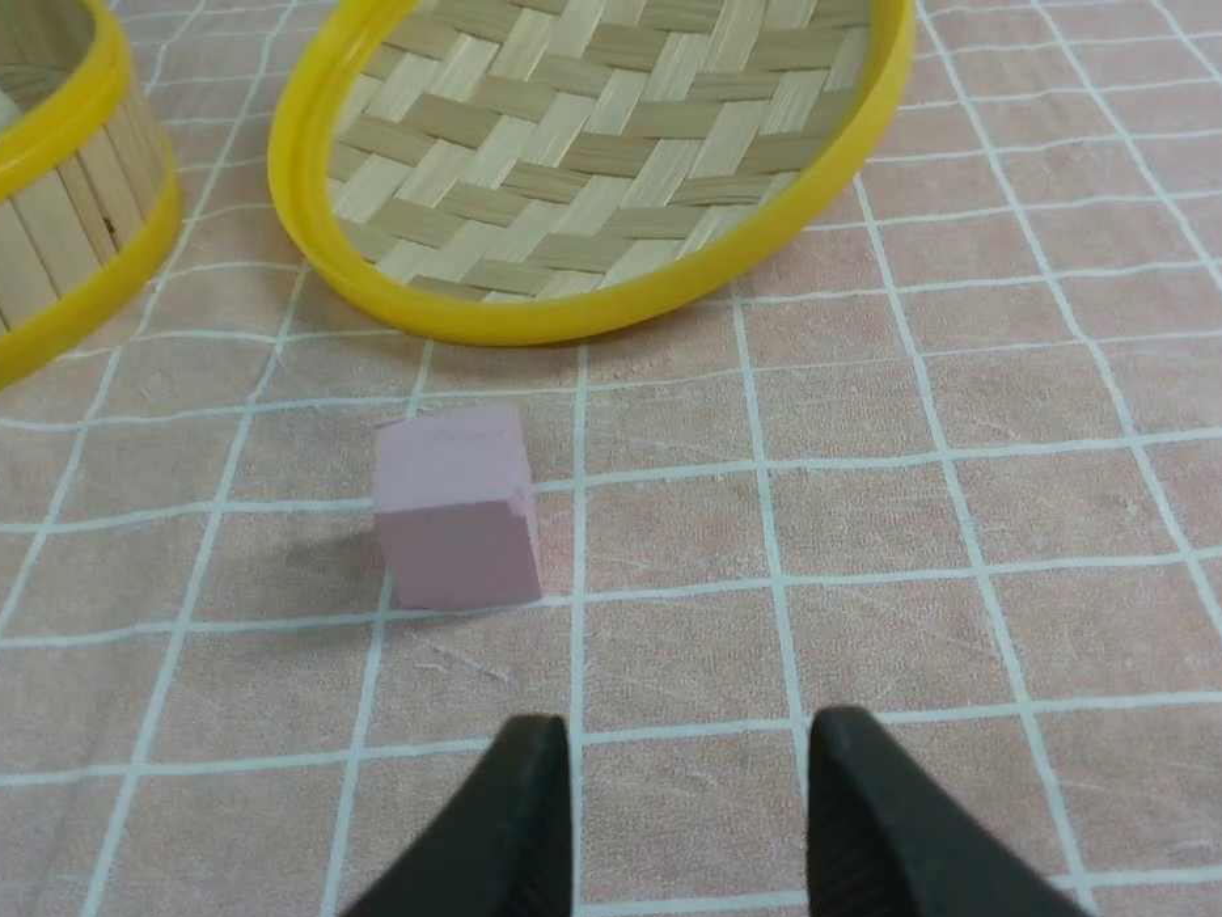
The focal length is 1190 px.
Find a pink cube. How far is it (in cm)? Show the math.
Position in the image: (456, 510)
Opposite edges: (442, 413), (467, 610)
Size in pixels = √((467 − 442)² + (610 − 413)²) = 199 px
Real size ≈ 4.8 cm
Distance from the camera = focal length × real size / size in pixels = 1190 × 4.8 / 199 = 28.7 cm
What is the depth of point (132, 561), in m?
0.310
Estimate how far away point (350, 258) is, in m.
0.393
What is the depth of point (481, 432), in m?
0.282
